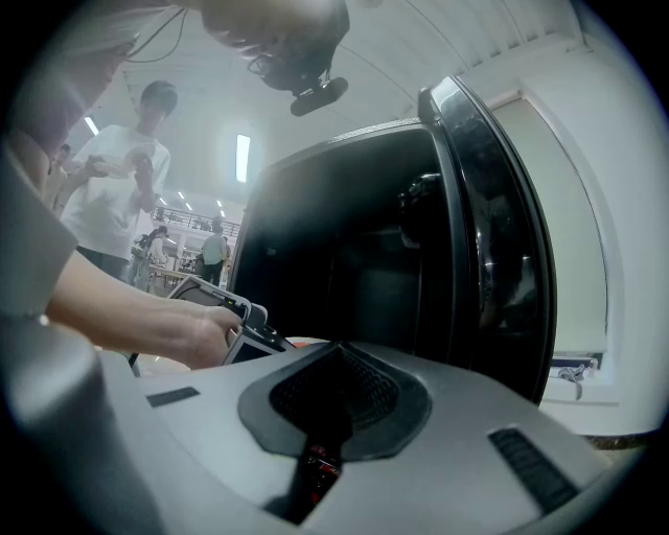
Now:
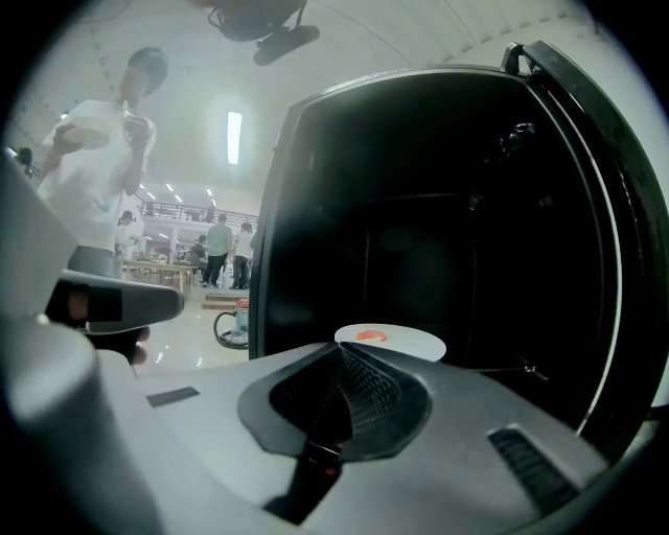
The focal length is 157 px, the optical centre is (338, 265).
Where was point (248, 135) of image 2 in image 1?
[256, 155]
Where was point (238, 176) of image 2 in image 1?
[246, 192]
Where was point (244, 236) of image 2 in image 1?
hidden
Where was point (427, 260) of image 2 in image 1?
[378, 288]
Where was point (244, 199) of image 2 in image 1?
hidden
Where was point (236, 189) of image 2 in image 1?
[244, 204]
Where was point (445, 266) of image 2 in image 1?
[394, 294]
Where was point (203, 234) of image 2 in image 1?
[209, 245]
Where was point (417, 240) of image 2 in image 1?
[372, 270]
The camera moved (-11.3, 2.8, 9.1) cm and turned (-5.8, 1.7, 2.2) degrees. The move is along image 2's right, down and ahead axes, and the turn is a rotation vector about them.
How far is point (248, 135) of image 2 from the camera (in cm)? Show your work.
In image 1: (256, 155)
Lens distortion: too large to triangulate
Depth by eye: about 190.1 cm
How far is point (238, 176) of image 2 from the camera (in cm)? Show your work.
In image 1: (246, 192)
Lens distortion: too large to triangulate
Depth by eye: about 293.3 cm
